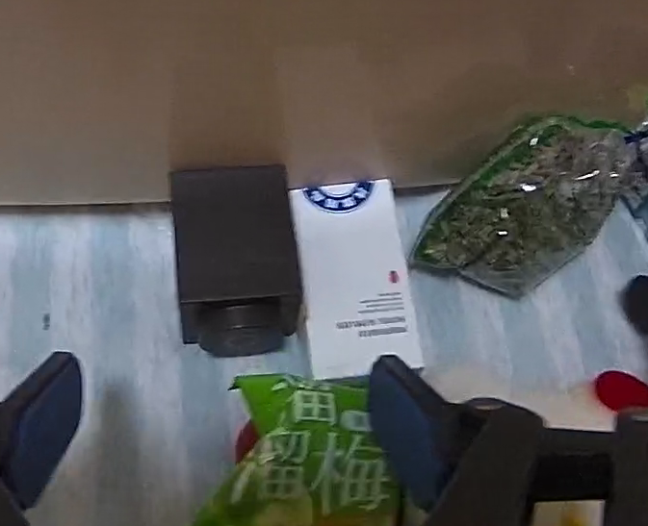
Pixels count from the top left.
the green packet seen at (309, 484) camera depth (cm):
14.5
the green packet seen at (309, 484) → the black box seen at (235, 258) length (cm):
6.5
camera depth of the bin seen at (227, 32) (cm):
14.7
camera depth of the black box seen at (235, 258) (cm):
18.4
